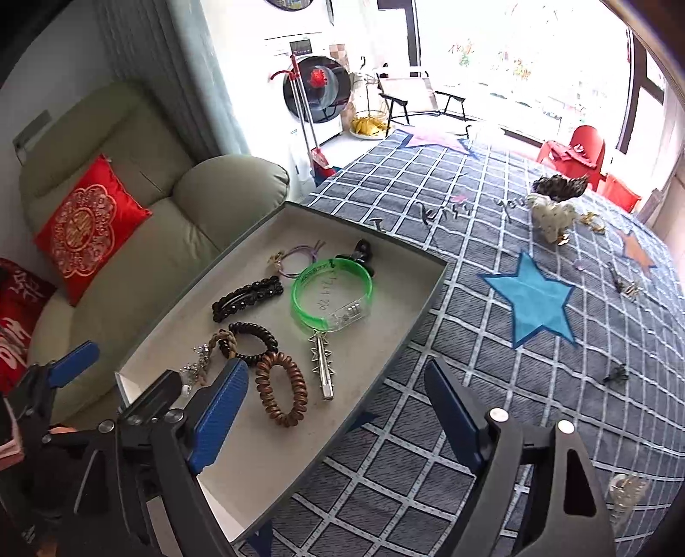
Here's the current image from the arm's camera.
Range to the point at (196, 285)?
roughly 0.257 meters
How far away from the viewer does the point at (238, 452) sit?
roughly 0.176 meters
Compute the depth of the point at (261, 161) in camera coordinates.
roughly 0.571 meters
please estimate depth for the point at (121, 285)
roughly 0.473 meters
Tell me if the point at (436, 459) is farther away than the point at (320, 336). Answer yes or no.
no
